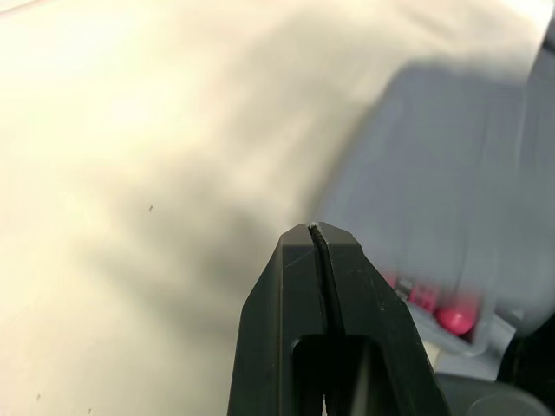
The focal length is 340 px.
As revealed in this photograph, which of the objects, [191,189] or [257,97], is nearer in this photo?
[191,189]

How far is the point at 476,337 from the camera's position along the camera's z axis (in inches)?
7.49

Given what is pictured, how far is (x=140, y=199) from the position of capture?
19.3 cm

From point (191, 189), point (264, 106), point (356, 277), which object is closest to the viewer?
point (356, 277)

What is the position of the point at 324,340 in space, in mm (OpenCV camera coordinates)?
(7, 23, 57)

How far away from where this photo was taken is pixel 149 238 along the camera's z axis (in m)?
0.18

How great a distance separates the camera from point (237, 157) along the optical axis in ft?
0.72

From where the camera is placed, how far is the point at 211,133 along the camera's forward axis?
0.23 metres

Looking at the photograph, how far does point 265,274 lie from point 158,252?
128 millimetres

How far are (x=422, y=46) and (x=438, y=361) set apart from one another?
0.32 meters

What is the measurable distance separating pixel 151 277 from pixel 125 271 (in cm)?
1.3

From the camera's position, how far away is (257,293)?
66 mm

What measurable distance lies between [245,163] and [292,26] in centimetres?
17.4

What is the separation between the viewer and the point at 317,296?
6.2 cm

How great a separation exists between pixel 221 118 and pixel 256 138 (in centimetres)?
2.9

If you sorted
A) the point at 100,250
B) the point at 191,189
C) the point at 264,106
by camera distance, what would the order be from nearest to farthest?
the point at 100,250 → the point at 191,189 → the point at 264,106

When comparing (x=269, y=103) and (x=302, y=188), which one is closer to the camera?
(x=302, y=188)

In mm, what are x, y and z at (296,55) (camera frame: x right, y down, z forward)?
(13, -128, 292)

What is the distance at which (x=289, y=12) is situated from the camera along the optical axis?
12.91 inches

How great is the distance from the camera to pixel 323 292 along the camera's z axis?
0.208ft

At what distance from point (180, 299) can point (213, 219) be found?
4.9cm

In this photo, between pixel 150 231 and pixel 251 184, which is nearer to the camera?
pixel 150 231

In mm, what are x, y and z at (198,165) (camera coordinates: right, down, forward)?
(-52, -24, 212)
